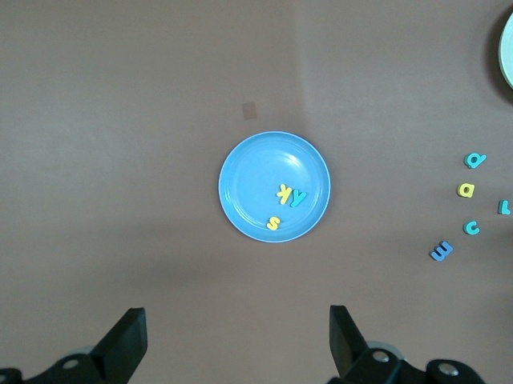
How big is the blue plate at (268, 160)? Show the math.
True span ≈ 19.8 cm
Edge pixels: (274, 131), (274, 242)
Apparent span = 242 − 131 = 111 px
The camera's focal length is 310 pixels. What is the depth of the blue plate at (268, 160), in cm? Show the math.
Distance from the camera = focal length × true span / apparent span = 310 × 19.8 / 111 = 55.3 cm
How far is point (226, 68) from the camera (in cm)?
55.3
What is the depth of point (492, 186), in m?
0.565
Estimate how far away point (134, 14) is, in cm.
54.6
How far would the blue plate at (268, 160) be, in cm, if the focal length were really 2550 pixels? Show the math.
Distance from the camera = focal length × true span / apparent span = 2550 × 19.8 / 111 = 454.9 cm
